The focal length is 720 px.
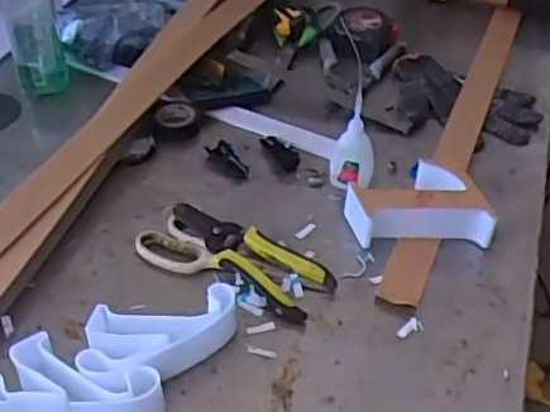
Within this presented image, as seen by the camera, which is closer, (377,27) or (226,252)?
(226,252)

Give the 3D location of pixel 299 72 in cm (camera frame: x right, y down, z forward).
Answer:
(3.1, -17.1, 92.6)

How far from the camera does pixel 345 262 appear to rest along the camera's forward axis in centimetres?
69.2

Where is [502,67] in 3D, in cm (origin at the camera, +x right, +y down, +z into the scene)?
(30.9, -18.8, 99.1)

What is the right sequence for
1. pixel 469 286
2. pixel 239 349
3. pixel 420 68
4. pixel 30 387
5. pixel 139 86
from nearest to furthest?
pixel 30 387, pixel 239 349, pixel 469 286, pixel 139 86, pixel 420 68

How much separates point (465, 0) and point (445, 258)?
571 mm

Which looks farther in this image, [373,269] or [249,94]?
[249,94]

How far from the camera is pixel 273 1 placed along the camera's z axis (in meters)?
1.023

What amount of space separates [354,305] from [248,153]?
0.806ft

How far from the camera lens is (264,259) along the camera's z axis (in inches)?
26.89

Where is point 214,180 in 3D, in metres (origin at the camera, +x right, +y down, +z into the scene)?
(-0.066, -0.028, 0.781)

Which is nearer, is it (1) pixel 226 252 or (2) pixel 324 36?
(1) pixel 226 252

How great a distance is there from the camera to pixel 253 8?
1.007 meters

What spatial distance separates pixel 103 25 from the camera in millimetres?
930

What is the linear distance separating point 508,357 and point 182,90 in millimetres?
496

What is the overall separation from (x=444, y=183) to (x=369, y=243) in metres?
0.099

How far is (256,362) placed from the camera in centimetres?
60.5

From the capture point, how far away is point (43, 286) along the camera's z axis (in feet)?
2.164

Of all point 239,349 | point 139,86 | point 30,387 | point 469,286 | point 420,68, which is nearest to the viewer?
point 30,387

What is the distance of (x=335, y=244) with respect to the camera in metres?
0.715

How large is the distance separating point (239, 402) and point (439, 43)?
0.736 meters

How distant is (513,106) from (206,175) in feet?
1.295

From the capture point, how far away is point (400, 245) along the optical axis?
0.701m
